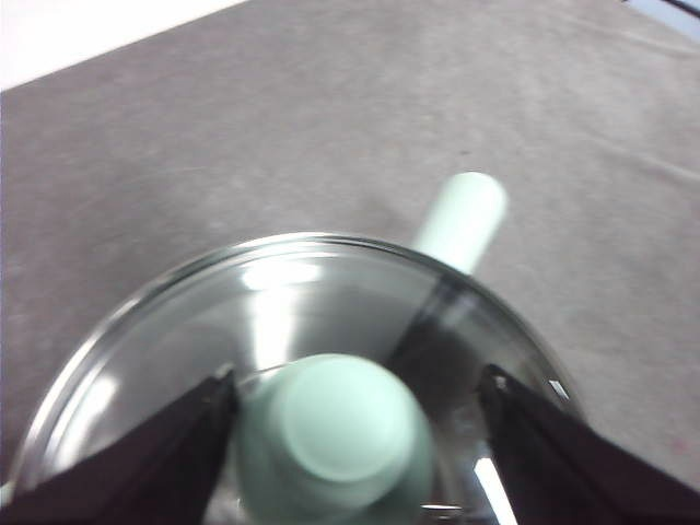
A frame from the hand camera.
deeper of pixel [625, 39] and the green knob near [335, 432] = pixel [625, 39]
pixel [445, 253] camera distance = 21.7 cm
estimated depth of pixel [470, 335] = 17.3 cm
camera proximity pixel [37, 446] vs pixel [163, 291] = pixel [37, 446]
